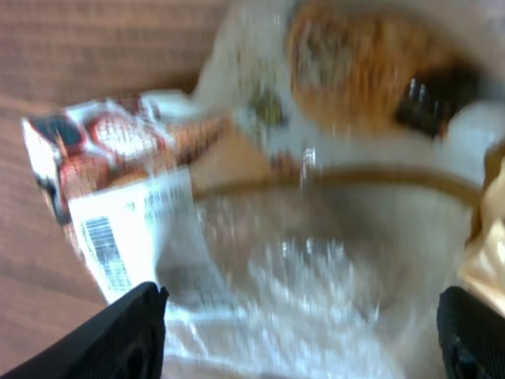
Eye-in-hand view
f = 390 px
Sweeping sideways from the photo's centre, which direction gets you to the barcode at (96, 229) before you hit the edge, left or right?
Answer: left
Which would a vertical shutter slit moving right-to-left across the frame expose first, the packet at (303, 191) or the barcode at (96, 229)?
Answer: the packet
